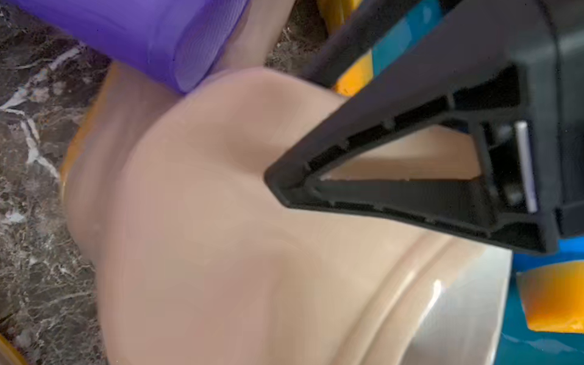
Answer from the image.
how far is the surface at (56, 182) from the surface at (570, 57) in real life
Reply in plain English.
32 centimetres

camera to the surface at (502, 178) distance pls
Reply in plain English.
Roughly 10 centimetres.

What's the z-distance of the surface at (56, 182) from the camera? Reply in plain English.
I'd estimate 31 centimetres.

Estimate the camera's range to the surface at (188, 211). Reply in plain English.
The surface at (188, 211) sits about 14 centimetres away.

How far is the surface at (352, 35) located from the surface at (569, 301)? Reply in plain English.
roughly 18 centimetres

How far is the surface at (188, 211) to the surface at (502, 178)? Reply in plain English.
I get 10 centimetres.

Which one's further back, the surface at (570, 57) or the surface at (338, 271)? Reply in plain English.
Farther: the surface at (338, 271)

